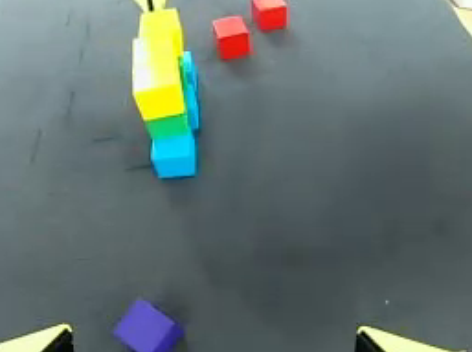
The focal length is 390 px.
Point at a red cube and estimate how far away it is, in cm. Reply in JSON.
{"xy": [234, 41], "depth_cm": 36.0}
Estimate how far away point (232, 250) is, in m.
0.284
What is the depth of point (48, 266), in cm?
29.5
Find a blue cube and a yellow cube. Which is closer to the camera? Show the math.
Blue cube: pixel (171, 154), depth ≈ 29.7 cm
Yellow cube: pixel (155, 68), depth ≈ 26.1 cm
Compare the depths: 26.1 < 29.7
Closer: yellow cube
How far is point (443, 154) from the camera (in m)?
0.298
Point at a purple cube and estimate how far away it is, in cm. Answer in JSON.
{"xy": [147, 330], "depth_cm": 23.6}
